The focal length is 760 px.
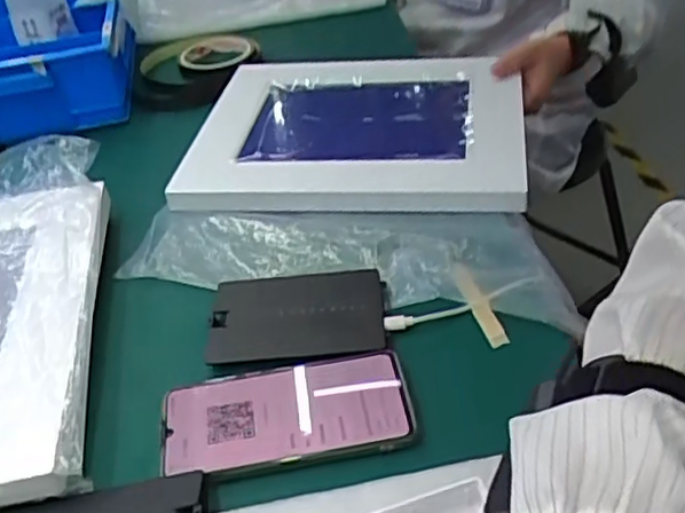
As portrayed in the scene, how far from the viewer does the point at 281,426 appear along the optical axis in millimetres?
445

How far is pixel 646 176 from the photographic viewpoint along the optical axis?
1.886 metres

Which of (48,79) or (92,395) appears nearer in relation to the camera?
(92,395)

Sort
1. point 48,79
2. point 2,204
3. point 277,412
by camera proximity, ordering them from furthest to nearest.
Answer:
1. point 48,79
2. point 2,204
3. point 277,412

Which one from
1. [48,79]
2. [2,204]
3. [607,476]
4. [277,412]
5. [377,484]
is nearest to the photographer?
[607,476]

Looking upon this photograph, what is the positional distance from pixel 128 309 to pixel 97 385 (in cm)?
7.8

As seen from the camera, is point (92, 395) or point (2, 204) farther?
point (2, 204)

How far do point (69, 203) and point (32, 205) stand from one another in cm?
3.4

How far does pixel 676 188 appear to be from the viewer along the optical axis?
1918 millimetres

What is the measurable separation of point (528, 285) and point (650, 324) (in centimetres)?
20.5

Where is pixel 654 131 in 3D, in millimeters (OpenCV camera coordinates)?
(768, -309, 1866)

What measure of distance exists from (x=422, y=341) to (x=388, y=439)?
0.088 m

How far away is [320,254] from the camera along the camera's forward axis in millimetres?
576

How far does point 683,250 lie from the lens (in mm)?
332

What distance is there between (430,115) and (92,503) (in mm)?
441

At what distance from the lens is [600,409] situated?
28.1cm

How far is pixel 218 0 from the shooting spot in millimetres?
925

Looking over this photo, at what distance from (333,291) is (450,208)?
121 millimetres

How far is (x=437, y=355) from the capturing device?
1.603ft

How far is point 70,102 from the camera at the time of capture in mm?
739

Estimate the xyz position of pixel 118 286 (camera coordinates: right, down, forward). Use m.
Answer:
(-0.165, 0.022, 0.561)

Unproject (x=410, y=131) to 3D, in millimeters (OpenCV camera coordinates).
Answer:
(62, -113, 685)

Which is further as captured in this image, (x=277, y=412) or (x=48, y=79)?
(x=48, y=79)
